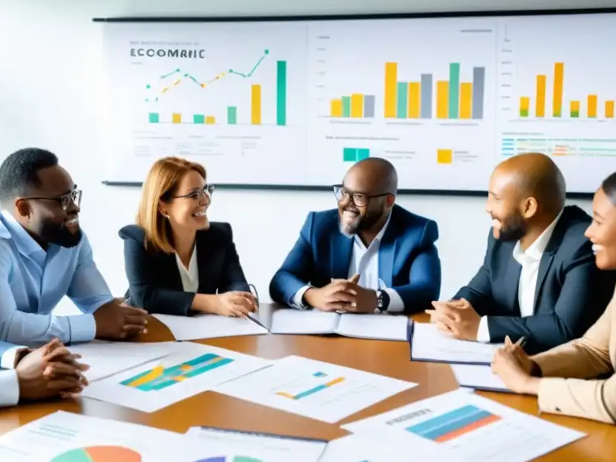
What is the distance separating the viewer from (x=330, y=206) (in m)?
4.26

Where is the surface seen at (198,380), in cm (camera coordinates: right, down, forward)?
(-27, 37, 188)

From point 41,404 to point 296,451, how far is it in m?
0.63

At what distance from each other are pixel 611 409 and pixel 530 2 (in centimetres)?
280

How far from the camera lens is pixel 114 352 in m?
2.15

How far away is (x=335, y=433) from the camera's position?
1.54 m

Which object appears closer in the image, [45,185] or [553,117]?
[45,185]

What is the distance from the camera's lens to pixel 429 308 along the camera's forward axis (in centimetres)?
281

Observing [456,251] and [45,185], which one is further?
[456,251]

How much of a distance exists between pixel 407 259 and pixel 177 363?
123 cm

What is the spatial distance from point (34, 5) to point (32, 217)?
251cm

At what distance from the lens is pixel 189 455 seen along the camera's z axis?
1421 millimetres

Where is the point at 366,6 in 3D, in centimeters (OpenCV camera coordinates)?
(31, -119, 407)

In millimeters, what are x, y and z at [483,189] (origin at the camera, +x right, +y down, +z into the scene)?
(926, -219, 4018)

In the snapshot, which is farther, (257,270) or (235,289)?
(257,270)

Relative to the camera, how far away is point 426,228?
303cm

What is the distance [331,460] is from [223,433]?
0.25m

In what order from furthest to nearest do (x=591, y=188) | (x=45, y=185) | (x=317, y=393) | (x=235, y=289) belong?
(x=591, y=188) > (x=235, y=289) > (x=45, y=185) > (x=317, y=393)

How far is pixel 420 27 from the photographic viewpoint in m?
4.00

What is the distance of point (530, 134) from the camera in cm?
394

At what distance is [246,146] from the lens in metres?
4.30

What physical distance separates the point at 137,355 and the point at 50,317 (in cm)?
35

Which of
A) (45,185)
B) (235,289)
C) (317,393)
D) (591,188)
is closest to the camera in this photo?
(317,393)
